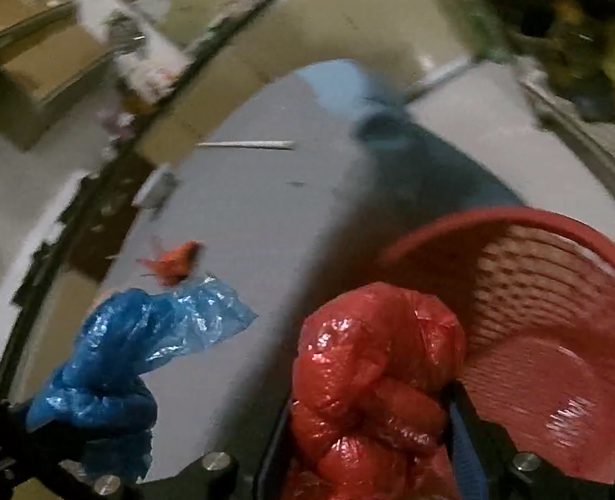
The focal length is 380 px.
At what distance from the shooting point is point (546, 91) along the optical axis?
2.510 ft

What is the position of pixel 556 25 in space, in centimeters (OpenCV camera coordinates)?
(44.5, -44.9, 51.1)

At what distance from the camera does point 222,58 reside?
1.444 m

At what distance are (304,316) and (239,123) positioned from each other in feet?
1.830

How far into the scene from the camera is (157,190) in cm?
74.3

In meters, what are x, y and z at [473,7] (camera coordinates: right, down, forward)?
(0.624, -1.017, 1.214)

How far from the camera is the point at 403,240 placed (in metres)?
0.263

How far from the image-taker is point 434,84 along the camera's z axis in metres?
1.480

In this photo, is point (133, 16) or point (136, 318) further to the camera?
point (133, 16)

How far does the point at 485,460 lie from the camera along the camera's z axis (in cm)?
6.9

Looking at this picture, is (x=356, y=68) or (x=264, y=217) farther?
(x=356, y=68)

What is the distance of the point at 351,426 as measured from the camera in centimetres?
8.3

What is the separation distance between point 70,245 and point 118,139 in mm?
1090

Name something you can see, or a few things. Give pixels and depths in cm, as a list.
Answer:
- crumpled red plastic bag [374,398]: 8.2 cm
- blue bag [130,361]: 14.8 cm

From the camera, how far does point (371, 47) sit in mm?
1390

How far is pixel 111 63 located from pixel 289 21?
1272 mm

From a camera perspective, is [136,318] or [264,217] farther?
[264,217]

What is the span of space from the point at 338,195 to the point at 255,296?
9.0 cm
